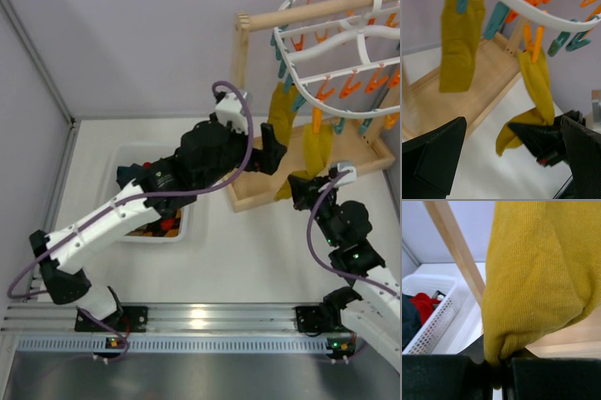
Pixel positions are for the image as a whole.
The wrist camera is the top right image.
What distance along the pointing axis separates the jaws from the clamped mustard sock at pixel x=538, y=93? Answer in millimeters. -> 96 mm from the fingertips.
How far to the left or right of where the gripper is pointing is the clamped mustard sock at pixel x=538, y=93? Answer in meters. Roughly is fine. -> That's 0.04 m to the right.
